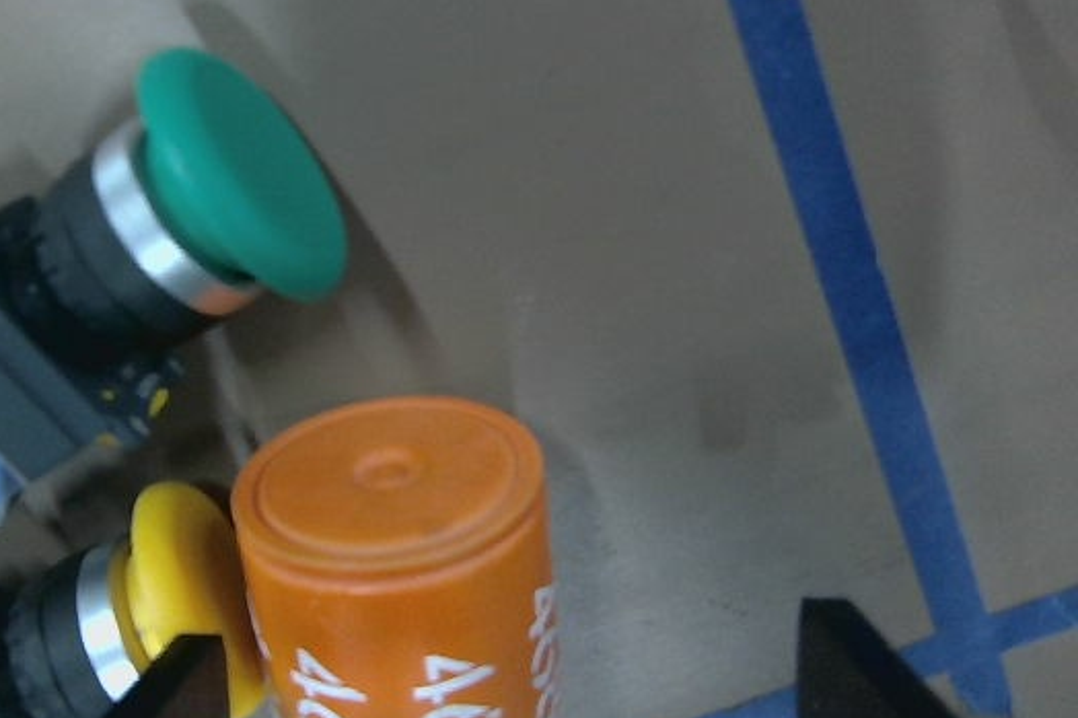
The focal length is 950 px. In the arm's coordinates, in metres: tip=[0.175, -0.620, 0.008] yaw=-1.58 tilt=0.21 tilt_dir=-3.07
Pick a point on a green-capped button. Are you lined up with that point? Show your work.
Green-capped button: pixel (239, 188)
Spot straight below the gripper: (499, 625)
Offset right in the picture ~ -0.034 m
Offset up in the picture ~ 0.079 m
Picture right, in the arm's axes = (cos(yaw), sin(yaw)) = (cos(-1.58), sin(-1.58)) = (-0.009, -1.000)
Picture up, in the arm's axes = (-sin(yaw), cos(yaw)) = (1.000, -0.009)
Move = offset right * picture right + offset up * picture up = -0.034 * (-0.009, -1.000) + 0.079 * (1.000, -0.009) = (0.079, 0.033) m
New position = tip + move = (0.175, -0.620) + (0.079, 0.033) = (0.254, -0.587) m
Distance to move = sqrt(0.079**2 + 0.033**2) = 0.086 m
Lined up (within 0.02 m)? 0.086 >= 0.02, so no
